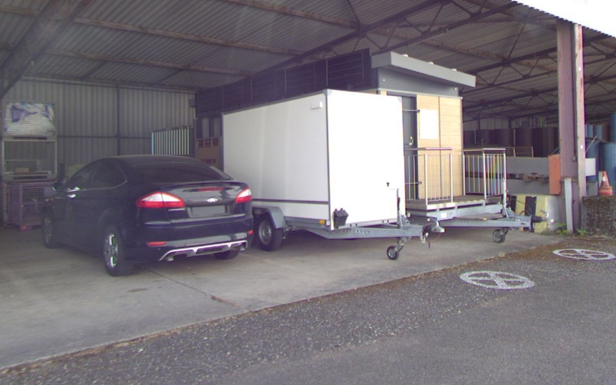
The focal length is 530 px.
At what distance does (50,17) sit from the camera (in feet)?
38.6

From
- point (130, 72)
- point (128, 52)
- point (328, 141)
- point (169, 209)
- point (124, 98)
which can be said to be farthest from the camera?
point (124, 98)

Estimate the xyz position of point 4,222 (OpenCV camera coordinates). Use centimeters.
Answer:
(-656, 63, 1143)

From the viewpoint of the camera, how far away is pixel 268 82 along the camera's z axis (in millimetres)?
12060

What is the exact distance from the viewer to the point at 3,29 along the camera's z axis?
41.8 feet

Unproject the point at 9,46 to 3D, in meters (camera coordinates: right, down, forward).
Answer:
(-7.97, -3.73, 13.72)

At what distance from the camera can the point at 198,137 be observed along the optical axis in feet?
48.5

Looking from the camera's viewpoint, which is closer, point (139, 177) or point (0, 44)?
point (139, 177)

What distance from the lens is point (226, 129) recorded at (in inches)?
381

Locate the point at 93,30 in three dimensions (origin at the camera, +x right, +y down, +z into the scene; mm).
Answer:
(-5539, -4008, 13216)

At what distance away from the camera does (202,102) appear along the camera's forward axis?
14.3m

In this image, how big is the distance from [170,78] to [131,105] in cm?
169

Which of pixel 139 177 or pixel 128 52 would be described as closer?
pixel 139 177

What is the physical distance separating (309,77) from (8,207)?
7057 millimetres

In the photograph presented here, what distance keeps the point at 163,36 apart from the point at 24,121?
4.08 meters

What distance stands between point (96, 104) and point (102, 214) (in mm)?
12652

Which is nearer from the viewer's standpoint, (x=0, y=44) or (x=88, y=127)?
(x=0, y=44)

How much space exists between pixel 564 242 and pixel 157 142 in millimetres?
13780

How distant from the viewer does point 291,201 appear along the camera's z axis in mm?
8188

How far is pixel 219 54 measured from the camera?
16189 millimetres

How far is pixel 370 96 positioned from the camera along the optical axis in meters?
7.89

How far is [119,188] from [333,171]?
2862 mm

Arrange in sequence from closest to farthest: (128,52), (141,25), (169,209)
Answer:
(169,209) < (141,25) < (128,52)
